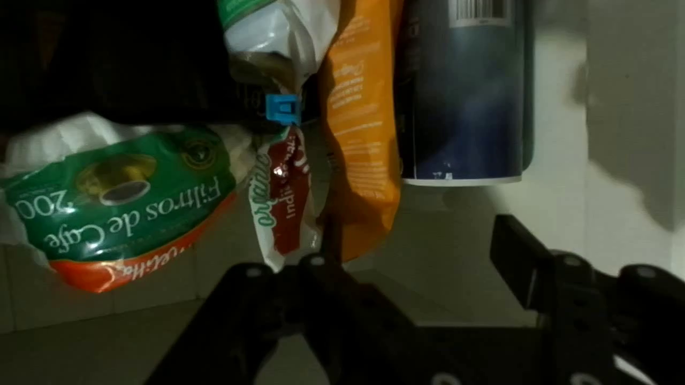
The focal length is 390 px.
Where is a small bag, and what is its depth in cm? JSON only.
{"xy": [289, 198], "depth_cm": 23.8}
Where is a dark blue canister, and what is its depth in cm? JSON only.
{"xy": [463, 107], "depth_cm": 23.7}
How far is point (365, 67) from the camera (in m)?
0.208
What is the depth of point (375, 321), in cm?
8.8
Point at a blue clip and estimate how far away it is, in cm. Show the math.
Pixel: (282, 109)
Endpoints: (265, 109), (298, 109)
Size in pixels = 298 - 265 = 33 px
Real size: about 1.7 cm
Depth = focal length * real size / size in pixels = 390 * 1.7 / 33 = 20.1 cm
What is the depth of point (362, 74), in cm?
21.0
